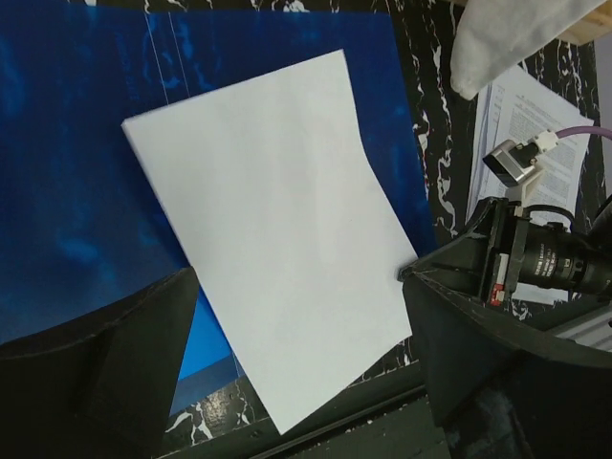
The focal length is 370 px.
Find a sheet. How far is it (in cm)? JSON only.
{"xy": [292, 236], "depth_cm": 34.7}
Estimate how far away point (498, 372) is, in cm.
8.0
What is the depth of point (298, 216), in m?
0.351
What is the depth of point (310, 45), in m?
0.369
